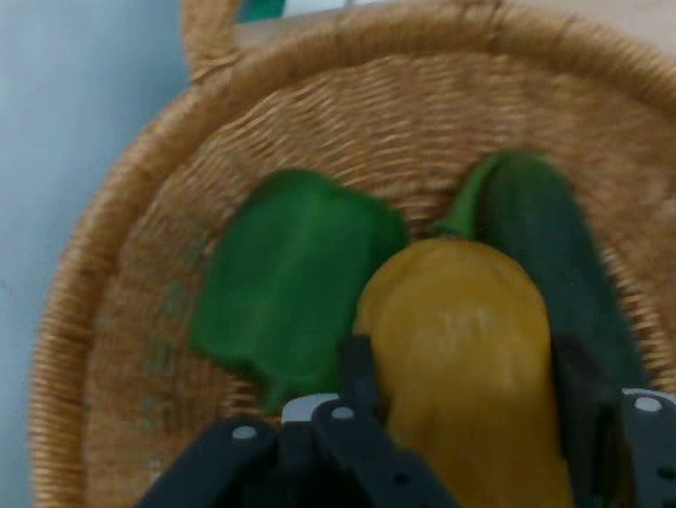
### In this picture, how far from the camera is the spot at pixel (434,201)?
Approximately 13.0 in.

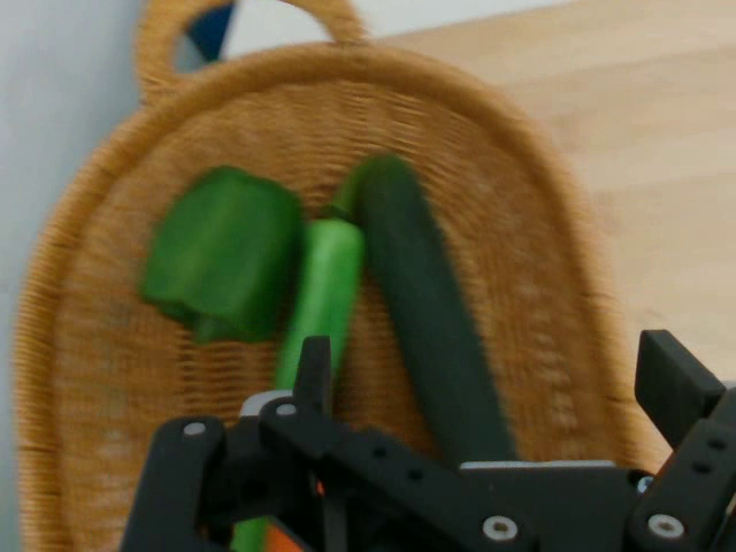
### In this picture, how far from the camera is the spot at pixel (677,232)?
Approximately 14.1 in.

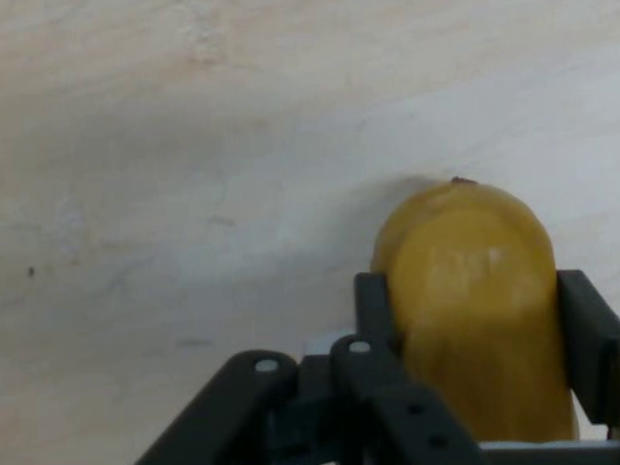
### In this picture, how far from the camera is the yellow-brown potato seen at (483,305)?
Approximately 6.8 in.

